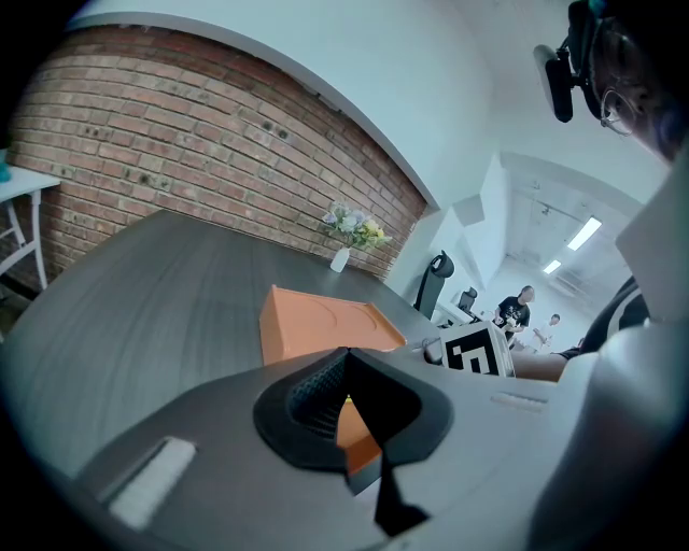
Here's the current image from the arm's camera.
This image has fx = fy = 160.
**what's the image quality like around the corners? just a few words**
dark and heavily vignetted

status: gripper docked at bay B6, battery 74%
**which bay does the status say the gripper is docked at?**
the gripper is docked at bay B6.

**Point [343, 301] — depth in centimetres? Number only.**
34.6

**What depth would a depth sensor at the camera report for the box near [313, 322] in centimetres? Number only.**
24.1

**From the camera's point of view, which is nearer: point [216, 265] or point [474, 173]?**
point [216, 265]

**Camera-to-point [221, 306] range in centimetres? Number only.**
25.0

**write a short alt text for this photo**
a wide fisheye view from a gripper over a dark table with an orange box, with a brick wall and a vase of flowers behind it.

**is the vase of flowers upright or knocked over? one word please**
upright

